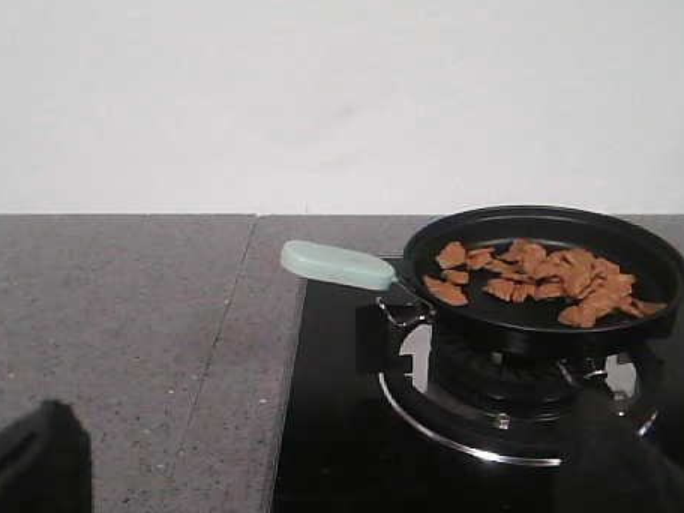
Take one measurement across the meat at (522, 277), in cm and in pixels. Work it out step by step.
Actual size ≈ 12.1 cm
Opposite edges: (438, 262), (633, 297)
Size in pixels = √((633 - 438)² + (297 - 262)²) = 198 px
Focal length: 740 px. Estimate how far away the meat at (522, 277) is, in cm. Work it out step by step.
Distance from the camera = focal length · actual size / size in pixels = 740 · 12.1 / 198 = 45.2 cm
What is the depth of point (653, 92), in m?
0.659
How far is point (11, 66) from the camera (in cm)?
65.4
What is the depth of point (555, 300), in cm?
44.5
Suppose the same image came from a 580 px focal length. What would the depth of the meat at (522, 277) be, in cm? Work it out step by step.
Distance from the camera = focal length · actual size / size in pixels = 580 · 12.1 / 198 = 35.4 cm
